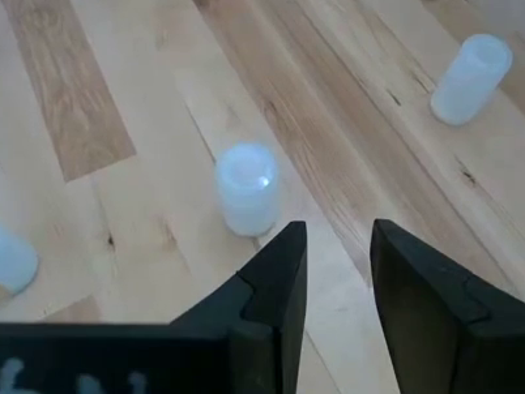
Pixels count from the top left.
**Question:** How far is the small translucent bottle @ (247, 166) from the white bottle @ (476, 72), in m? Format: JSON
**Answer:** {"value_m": 0.16}

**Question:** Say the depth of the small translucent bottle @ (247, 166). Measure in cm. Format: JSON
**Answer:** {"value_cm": 21}

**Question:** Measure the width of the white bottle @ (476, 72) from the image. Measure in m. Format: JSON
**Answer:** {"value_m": 0.03}

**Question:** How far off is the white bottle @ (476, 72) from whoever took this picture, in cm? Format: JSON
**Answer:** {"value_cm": 26}

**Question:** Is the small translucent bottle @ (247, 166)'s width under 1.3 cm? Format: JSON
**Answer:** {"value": false}

